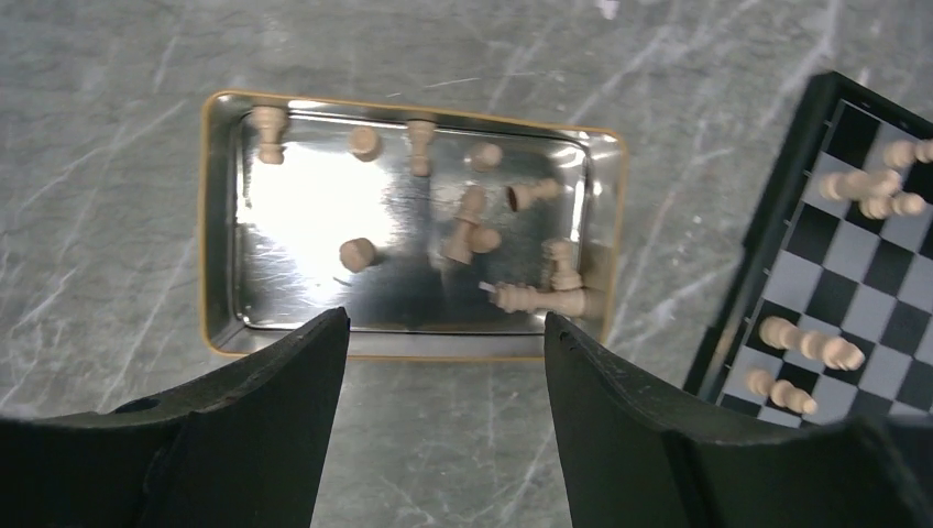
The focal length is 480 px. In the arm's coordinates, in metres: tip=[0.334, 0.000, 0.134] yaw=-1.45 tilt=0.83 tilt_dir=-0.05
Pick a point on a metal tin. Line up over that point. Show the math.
Metal tin: at (286, 209)
Going straight down, the gripper lands at: (415, 282)
Offset right in the image ≈ -0.069 m
Offset up in the image ≈ 0.039 m
Image right, in the arm's axes = (cos(yaw), sin(yaw)) = (cos(-1.45), sin(-1.45)) = (0.121, -0.993)
Image up, in the arm's axes = (-sin(yaw), cos(yaw)) = (0.993, 0.121)
Move = offset right × image right + offset up × image up = -0.069 × (0.121, -0.993) + 0.039 × (0.993, 0.121) = (0.030, 0.073) m
New position = tip + move = (0.334, 0.000) + (0.030, 0.073) = (0.364, 0.073) m
Distance to move = √(0.030² + 0.073²) = 0.079 m
Lined up already (within 0.02 m)? 0.079 ≥ 0.02, so no
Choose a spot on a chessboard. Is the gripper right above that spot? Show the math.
Chessboard: at (834, 277)
Going straight down, the gripper lands at: (415, 282)
Offset right in the image ≈ 0.261 m
Offset up in the image ≈ 0.002 m
Image right, in the arm's axes = (cos(yaw), sin(yaw)) = (cos(-1.45), sin(-1.45)) = (0.121, -0.993)
Image up, in the arm's axes = (-sin(yaw), cos(yaw)) = (0.993, 0.121)
Move = offset right × image right + offset up × image up = 0.261 × (0.121, -0.993) + 0.002 × (0.993, 0.121) = (0.034, -0.259) m
New position = tip + move = (0.334, 0.000) + (0.034, -0.259) = (0.368, -0.259) m
Distance to move = √(0.034² + (-0.259)²) = 0.261 m
Lined up (within 0.02 m)? 0.261 ≥ 0.02, so no
